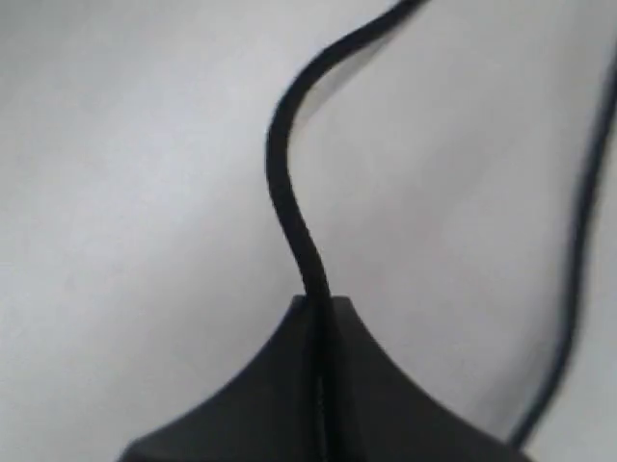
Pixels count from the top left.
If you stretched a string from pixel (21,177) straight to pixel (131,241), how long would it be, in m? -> 0.043 metres
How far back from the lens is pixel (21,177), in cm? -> 16.9 centimetres
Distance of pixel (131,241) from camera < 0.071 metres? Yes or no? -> no
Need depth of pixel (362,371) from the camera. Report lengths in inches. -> 3.2 inches
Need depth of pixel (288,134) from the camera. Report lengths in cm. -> 17.7 centimetres
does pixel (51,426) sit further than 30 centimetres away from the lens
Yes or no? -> no
